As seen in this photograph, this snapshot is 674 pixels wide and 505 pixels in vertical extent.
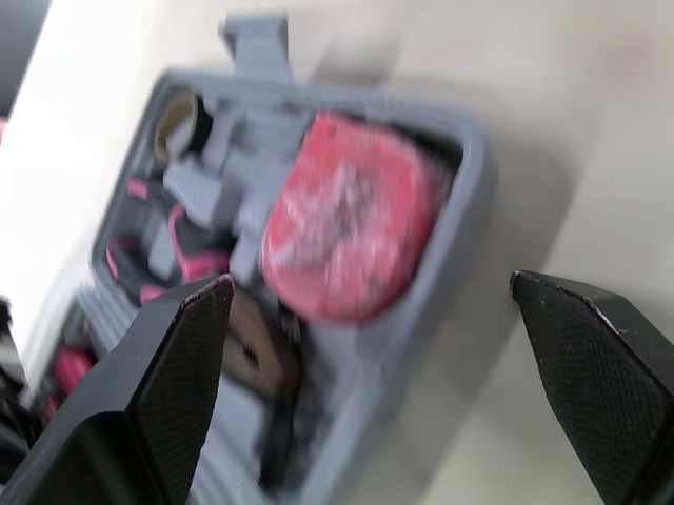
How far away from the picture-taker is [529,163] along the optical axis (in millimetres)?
98

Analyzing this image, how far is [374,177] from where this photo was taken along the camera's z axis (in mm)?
106

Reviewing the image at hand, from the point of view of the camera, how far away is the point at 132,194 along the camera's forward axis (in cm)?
22.5

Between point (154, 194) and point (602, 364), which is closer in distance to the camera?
point (602, 364)

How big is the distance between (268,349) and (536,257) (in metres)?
0.080

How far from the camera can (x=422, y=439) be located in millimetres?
102

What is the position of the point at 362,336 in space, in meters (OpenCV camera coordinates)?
(0.007, 0.021, 0.105)

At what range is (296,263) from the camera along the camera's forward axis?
0.394 feet

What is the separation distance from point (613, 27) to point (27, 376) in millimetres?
416

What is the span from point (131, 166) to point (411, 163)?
7.37 inches

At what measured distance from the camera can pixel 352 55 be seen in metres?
0.147

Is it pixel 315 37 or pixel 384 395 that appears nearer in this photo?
pixel 384 395

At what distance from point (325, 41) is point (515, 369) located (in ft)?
0.446

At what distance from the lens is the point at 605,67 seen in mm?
93

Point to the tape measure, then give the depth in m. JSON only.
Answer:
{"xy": [354, 216], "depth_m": 0.107}

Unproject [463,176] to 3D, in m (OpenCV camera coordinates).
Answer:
(0.029, -0.018, 0.095)

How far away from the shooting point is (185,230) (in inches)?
6.84
